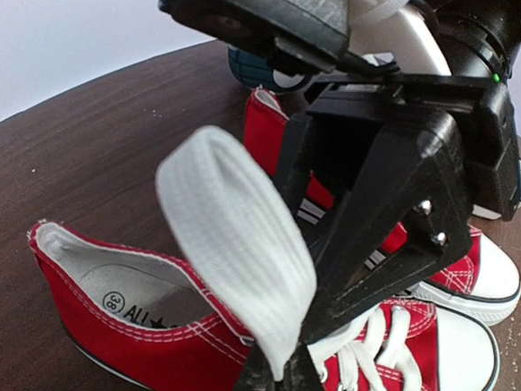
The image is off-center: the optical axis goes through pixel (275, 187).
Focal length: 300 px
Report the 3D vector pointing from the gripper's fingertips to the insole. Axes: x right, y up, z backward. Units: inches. (-2.7, -0.2, -1.8)
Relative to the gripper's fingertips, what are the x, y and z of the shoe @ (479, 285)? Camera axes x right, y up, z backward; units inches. (5.1, -0.4, -2.4)
